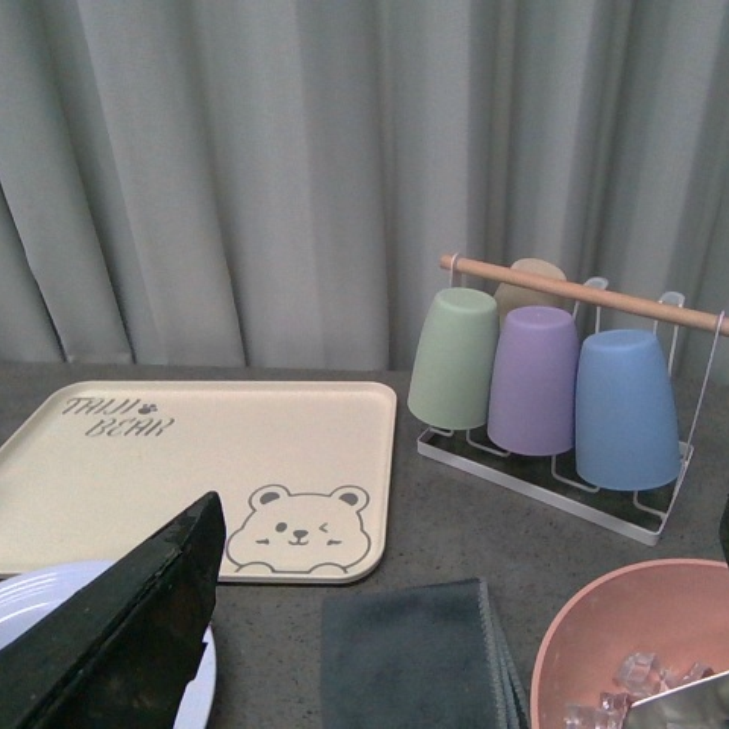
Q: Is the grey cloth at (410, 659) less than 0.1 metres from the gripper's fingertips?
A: No
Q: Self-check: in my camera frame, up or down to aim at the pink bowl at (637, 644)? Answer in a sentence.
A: In my own camera frame, to point at the pink bowl I have to go down.
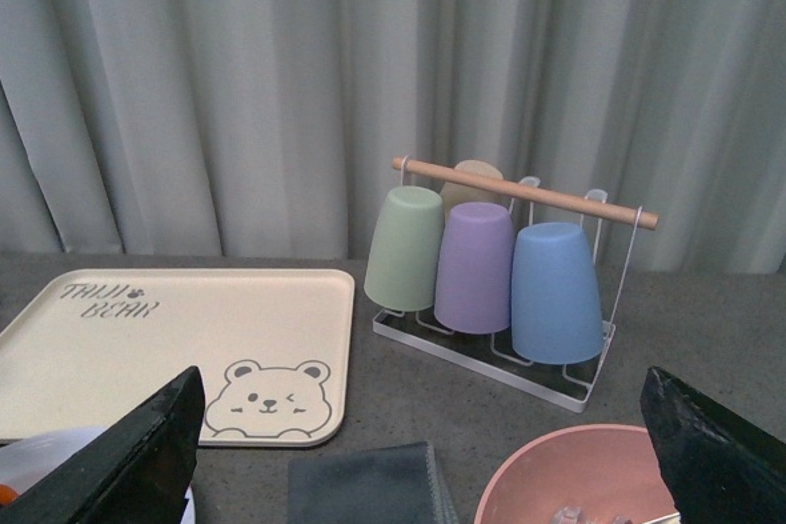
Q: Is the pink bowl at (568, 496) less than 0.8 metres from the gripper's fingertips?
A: Yes
